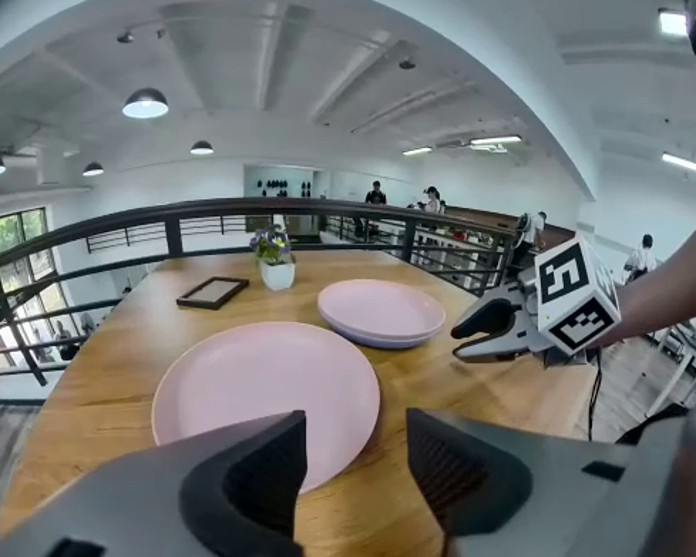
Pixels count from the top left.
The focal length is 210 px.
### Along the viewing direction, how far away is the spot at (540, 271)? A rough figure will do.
The spot at (540, 271) is at a depth of 18 cm.

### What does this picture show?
A wooden table by a black railing holds pink plates, a small potted plant and a dark frame, with gripper jaws in the foreground and a large white room with people behind.

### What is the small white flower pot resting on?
The flower pot is on the wooden table.

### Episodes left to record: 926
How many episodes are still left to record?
926 episodes

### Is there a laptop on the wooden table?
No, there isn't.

